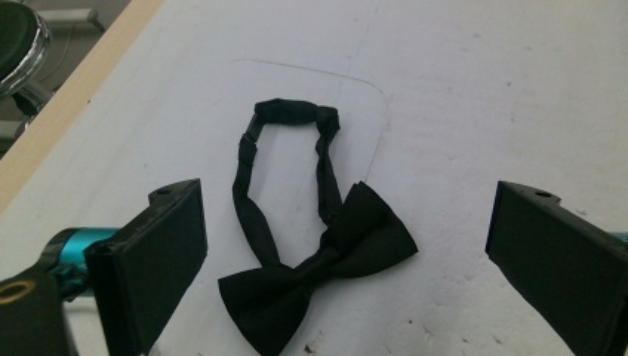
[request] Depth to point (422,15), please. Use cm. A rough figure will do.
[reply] 24 cm
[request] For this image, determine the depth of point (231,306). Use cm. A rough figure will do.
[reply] 16 cm
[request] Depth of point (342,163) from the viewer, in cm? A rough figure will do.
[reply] 20 cm
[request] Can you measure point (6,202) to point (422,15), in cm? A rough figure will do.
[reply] 35 cm
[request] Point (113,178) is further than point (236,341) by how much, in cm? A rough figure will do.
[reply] 6 cm
